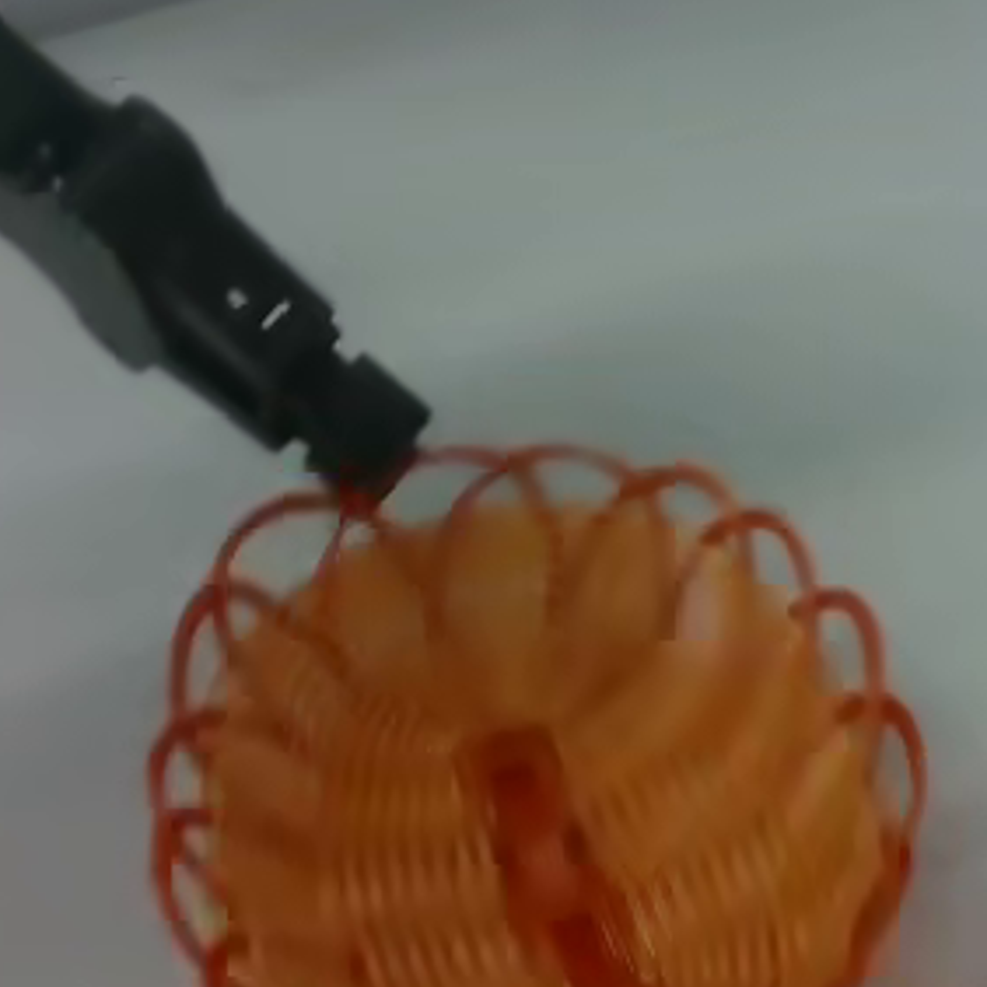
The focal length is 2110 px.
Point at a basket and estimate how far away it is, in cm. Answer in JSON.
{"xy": [540, 803], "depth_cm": 42.2}
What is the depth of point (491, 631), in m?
0.45
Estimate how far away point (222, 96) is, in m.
0.81
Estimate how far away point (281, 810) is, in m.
0.42
